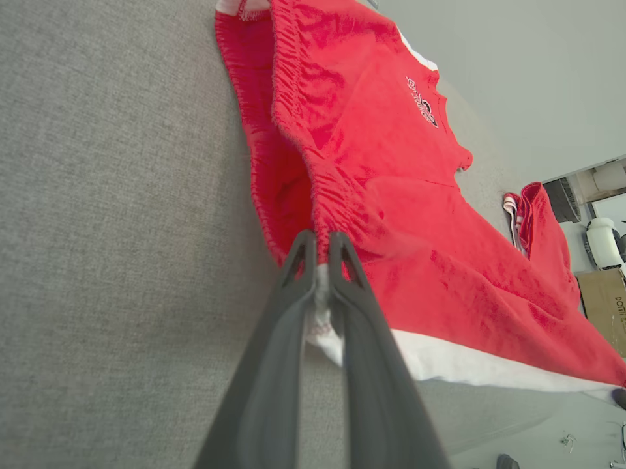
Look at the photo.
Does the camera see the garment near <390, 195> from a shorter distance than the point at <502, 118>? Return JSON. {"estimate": true}
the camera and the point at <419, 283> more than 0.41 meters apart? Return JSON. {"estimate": false}
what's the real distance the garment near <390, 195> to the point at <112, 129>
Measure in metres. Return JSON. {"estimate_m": 0.169}
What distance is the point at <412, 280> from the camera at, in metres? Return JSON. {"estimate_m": 0.199}
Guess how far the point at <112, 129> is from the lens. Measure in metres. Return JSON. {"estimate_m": 0.139}
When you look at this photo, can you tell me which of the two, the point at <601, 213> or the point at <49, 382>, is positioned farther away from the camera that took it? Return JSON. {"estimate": "point at <601, 213>"}
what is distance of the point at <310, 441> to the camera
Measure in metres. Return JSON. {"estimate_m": 0.189}
